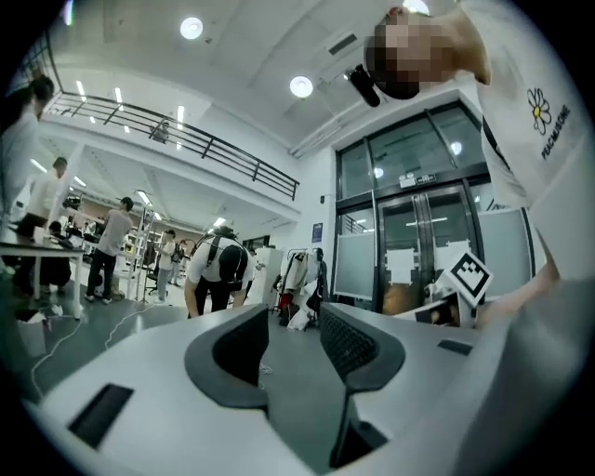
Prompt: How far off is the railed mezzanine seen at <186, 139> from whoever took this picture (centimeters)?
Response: 222.6

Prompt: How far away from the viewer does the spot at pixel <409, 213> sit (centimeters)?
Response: 205.1

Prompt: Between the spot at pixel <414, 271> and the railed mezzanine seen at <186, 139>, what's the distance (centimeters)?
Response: 502.4

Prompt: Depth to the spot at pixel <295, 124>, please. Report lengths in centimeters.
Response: 371.7

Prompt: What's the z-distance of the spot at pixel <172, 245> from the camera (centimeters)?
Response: 266.4

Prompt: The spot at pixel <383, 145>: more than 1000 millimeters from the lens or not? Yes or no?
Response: yes

